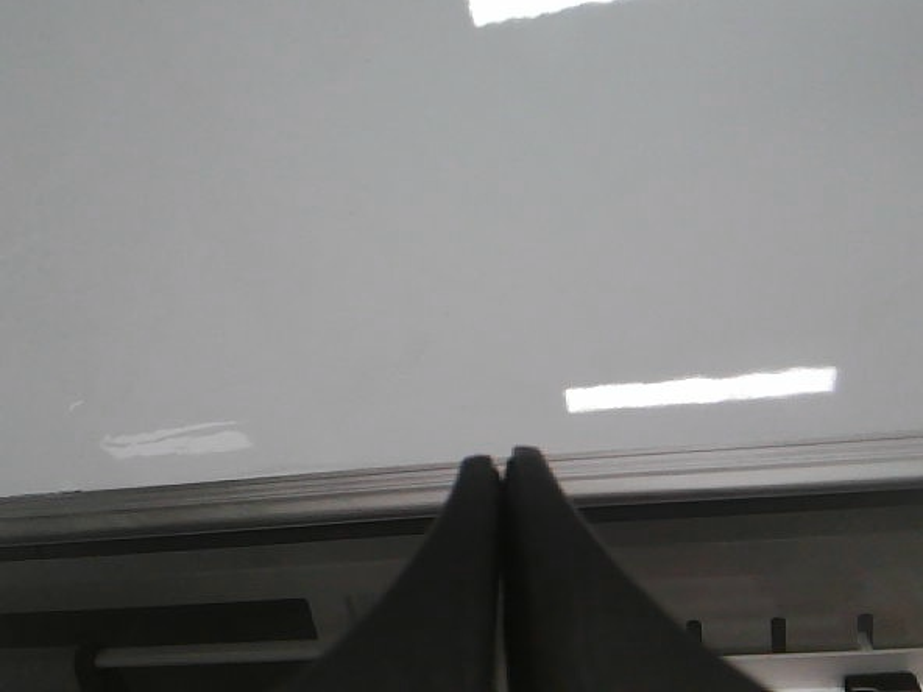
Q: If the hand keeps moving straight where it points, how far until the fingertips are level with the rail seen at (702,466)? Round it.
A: ~16 cm
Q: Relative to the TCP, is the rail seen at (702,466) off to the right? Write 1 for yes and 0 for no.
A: 1
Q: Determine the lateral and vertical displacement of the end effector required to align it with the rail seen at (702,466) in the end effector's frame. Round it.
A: right by 8 cm, then down by 10 cm
